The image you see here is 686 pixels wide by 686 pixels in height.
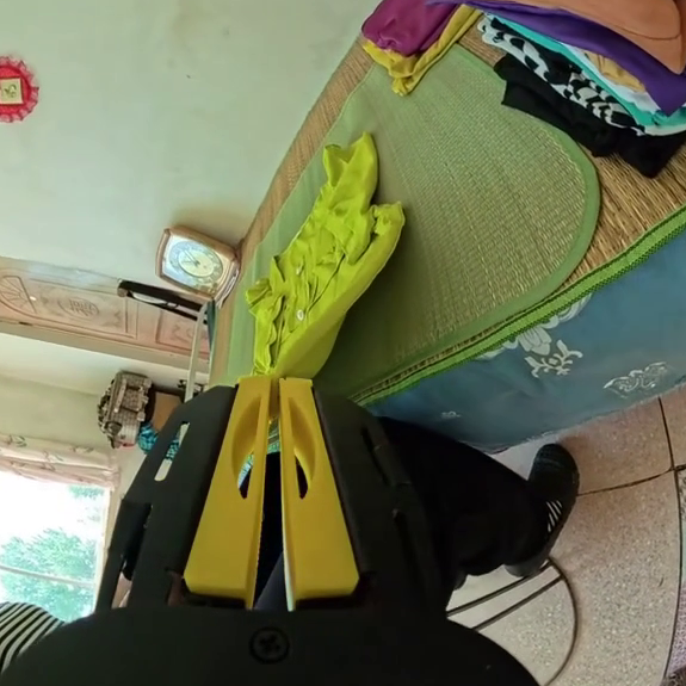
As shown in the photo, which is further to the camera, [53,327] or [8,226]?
[53,327]

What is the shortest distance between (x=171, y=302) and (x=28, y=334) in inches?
67.65

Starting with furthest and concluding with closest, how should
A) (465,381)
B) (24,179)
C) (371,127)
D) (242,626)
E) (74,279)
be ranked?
(74,279), (24,179), (371,127), (465,381), (242,626)

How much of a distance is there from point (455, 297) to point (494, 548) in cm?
40.5

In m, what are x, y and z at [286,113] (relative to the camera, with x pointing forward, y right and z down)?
(1.138, -0.173, -0.901)

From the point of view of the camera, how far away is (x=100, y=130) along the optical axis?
0.997 metres

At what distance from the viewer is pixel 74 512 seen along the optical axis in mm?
2660

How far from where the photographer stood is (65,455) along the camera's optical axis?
270.0 cm

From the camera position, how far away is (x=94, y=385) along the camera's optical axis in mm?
3046

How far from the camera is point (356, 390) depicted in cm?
53.2

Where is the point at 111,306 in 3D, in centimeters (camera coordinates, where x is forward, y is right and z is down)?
(209.7, -171.5, -33.2)

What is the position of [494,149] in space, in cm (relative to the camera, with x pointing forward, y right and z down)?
(38.9, 20.8, -25.4)

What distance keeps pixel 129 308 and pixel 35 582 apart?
11.898ft

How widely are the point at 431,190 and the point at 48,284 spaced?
8.437 ft

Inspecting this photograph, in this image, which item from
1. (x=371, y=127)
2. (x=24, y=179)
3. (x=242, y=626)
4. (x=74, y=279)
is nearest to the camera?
(x=242, y=626)

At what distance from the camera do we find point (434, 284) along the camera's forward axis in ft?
1.450

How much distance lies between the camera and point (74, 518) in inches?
103.78

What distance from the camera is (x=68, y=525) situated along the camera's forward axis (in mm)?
2566

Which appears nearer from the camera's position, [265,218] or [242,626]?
[242,626]

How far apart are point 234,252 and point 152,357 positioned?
1742mm

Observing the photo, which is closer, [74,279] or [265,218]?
[265,218]

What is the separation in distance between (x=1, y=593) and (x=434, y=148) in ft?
17.447

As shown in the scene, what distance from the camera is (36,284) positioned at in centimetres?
172.8
